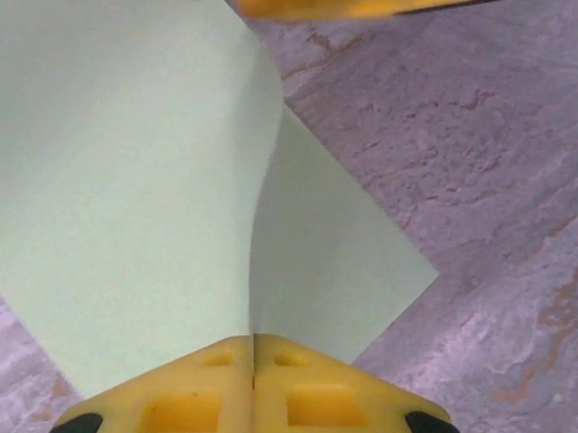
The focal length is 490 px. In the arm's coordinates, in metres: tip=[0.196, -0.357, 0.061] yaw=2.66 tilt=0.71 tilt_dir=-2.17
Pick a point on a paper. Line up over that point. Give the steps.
Paper: at (82, 115)
Spot straight below the gripper: (234, 346)
Offset right in the image ≈ -0.046 m
Offset up in the image ≈ 0.066 m
Image right, in the arm's axes = (cos(yaw), sin(yaw)) = (cos(2.66), sin(2.66)) = (-0.886, 0.463)
Image up, in the arm's axes = (-sin(yaw), cos(yaw)) = (-0.463, -0.886)
Move = offset right × image right + offset up × image up = -0.046 × (-0.886, 0.463) + 0.066 × (-0.463, -0.886) = (0.010, -0.080) m
Target = tip + move = (0.196, -0.357) + (0.010, -0.080) = (0.206, -0.437) m
Length of the move = √(0.010² + (-0.080)²) = 0.081 m
Lined up already (within 0.02 m)? 0.081 ≥ 0.02, so no
